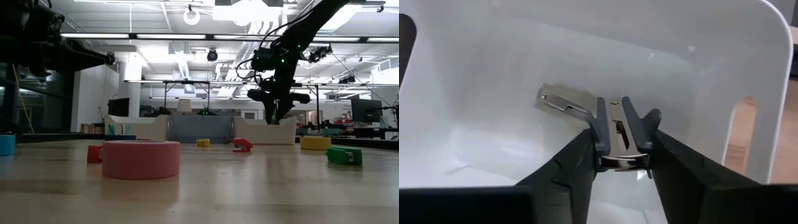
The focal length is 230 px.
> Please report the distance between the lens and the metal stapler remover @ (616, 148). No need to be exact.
10 centimeters
